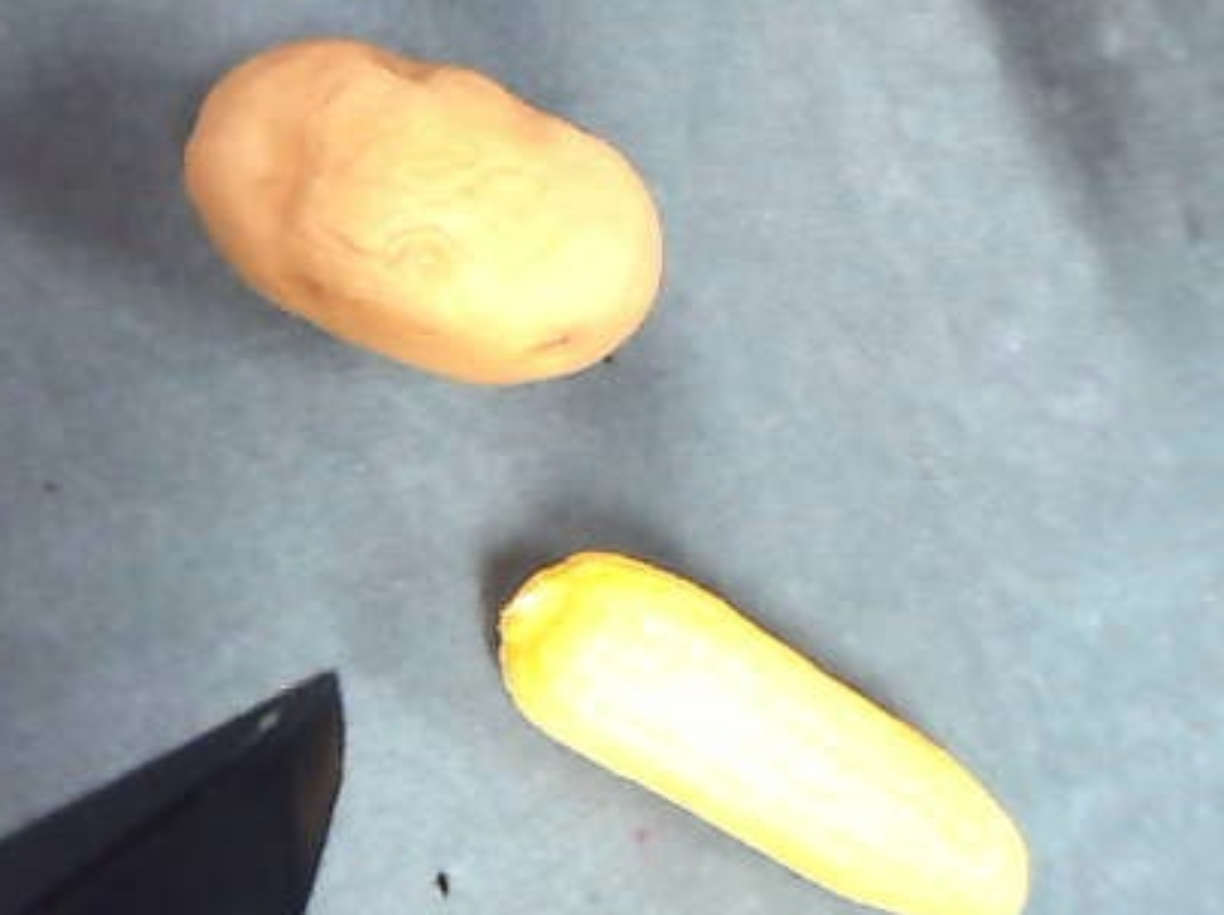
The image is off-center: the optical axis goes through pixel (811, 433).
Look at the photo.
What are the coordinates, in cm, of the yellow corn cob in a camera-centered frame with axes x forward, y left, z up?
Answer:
27.4, 3.6, -4.6
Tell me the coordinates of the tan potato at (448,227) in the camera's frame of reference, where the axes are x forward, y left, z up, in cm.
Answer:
26.2, 6.9, 4.0
